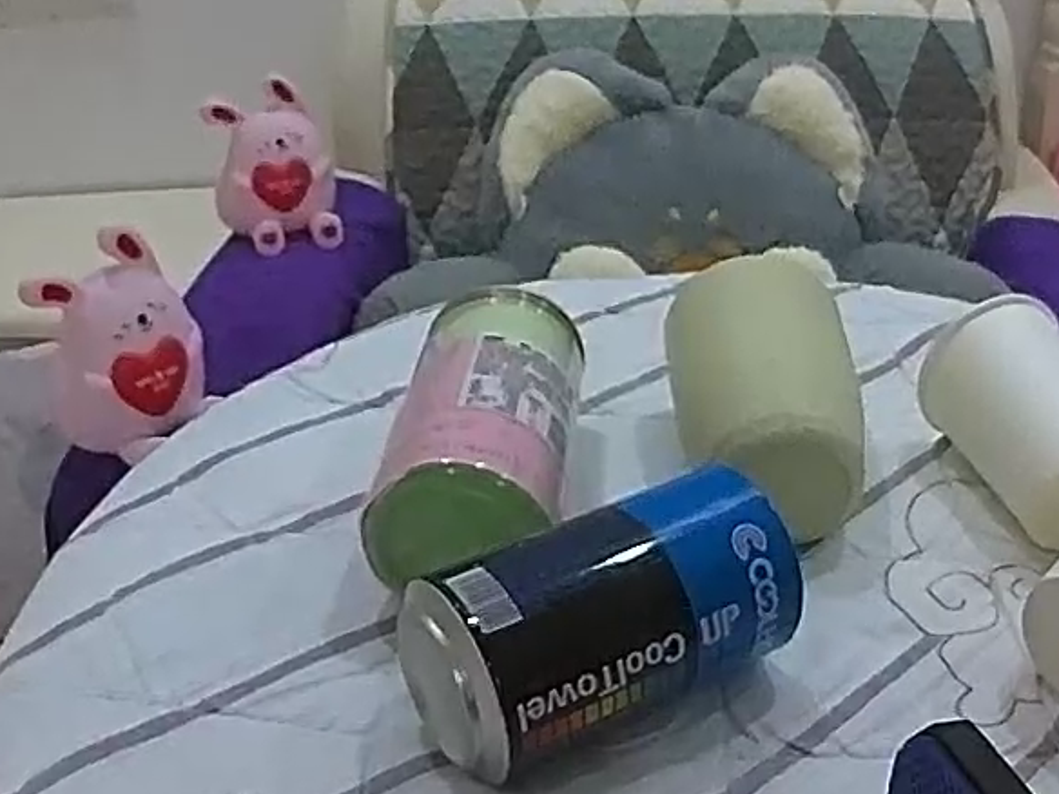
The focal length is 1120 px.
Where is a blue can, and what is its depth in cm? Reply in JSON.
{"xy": [581, 628], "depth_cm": 29.4}
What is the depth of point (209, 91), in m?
1.395
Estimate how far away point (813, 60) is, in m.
1.025
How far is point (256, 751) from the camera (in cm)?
32.6
